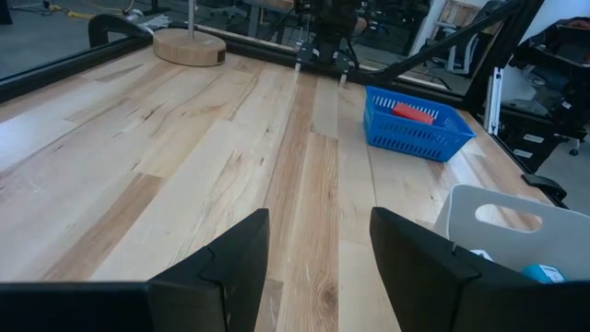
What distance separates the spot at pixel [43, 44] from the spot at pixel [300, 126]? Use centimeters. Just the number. 344
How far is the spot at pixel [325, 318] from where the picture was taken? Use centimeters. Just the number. 22
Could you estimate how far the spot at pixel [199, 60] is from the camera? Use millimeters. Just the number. 575
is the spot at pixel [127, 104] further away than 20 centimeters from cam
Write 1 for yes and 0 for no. 1
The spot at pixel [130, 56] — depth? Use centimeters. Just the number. 55
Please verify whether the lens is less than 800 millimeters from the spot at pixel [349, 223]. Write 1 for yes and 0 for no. 1
